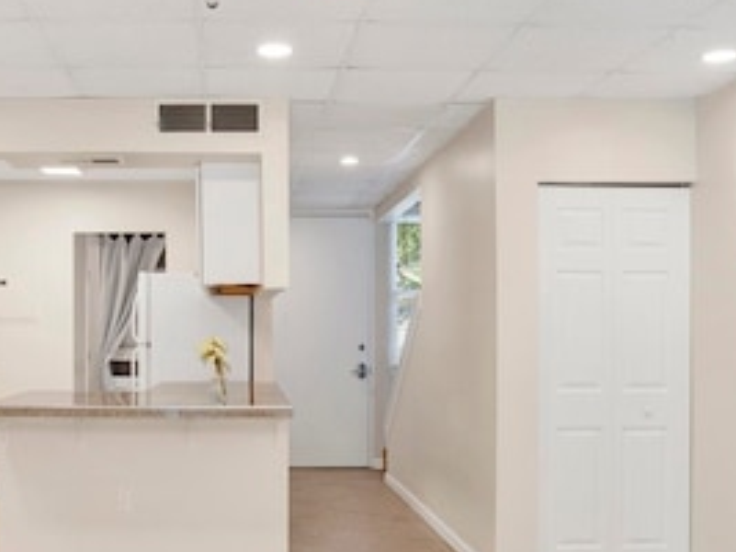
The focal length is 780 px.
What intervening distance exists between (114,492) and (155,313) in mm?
1552

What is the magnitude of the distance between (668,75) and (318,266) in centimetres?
407

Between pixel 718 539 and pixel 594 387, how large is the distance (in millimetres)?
937

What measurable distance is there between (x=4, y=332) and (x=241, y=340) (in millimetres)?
2312

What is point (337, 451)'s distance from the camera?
745 cm

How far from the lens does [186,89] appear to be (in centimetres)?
393

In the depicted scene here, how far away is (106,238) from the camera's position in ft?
20.9

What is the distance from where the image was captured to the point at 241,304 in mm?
5183

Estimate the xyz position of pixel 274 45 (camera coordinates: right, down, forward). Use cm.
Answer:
(-42, -97, 338)

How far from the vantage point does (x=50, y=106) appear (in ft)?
13.0

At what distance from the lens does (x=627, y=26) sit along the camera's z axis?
11.1 ft

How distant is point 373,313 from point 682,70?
408 cm

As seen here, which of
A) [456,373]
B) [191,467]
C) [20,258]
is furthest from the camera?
[20,258]

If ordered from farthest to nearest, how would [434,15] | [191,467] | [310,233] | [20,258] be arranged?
[310,233] → [20,258] → [191,467] → [434,15]

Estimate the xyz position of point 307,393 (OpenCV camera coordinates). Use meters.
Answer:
(-0.62, 1.14, 7.43)

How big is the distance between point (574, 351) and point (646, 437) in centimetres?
59

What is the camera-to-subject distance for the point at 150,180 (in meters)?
6.24

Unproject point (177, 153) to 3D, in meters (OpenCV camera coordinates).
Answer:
(-1.02, -0.64, 4.07)

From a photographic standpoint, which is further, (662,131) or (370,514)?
(370,514)

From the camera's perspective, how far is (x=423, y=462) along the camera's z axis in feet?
18.9

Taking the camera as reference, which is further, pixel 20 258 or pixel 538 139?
pixel 20 258

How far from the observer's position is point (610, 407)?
434 cm

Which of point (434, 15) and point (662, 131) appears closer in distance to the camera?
point (434, 15)
